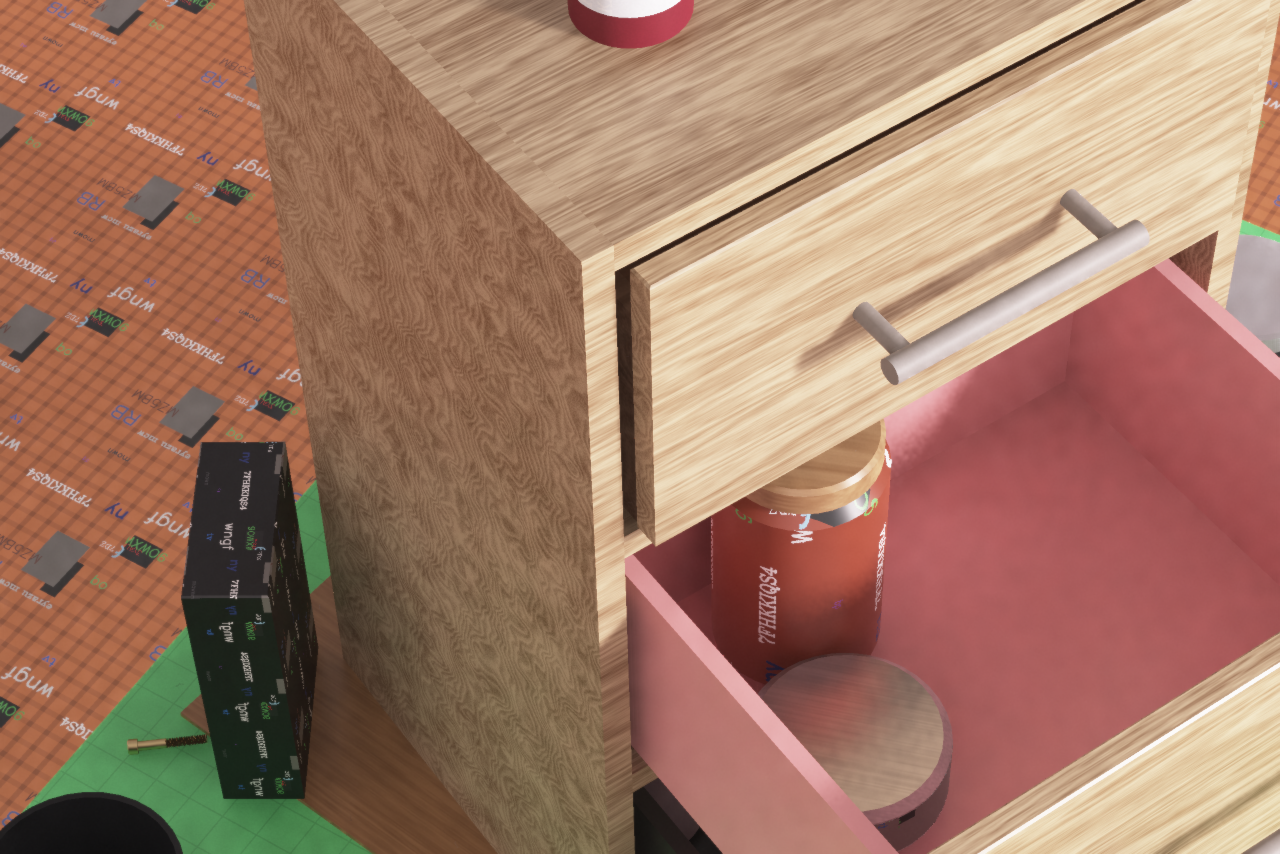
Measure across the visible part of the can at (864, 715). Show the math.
Actual size ≈ 8.1 cm
Edge pixels: (813, 657), (943, 803)
Size in the image = √((943 − 813)² + (803 − 657)²) = 195 px
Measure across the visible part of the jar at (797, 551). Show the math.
Actual size ≈ 7.1 cm
Edge pixels: (711, 551), (884, 551)
Size in the image = 884 − 711 = 173 px
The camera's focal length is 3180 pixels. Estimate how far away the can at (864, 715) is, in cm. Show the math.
Distance from the camera = focal length × actual size / size in the image = 3180 × 8.1 / 195 = 132.1 cm
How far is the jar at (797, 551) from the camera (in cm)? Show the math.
Distance from the camera = focal length × actual size / size in the image = 3180 × 7.1 / 173 = 130.5 cm
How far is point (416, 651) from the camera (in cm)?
146.0
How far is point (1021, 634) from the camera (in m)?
1.36
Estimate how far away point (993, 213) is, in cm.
118.3
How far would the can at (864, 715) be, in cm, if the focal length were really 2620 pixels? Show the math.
Distance from the camera = focal length × actual size / size in the image = 2620 × 8.1 / 195 = 108.8 cm
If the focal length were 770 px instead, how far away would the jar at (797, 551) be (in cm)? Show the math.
Distance from the camera = focal length × actual size / size in the image = 770 × 7.1 / 173 = 31.6 cm
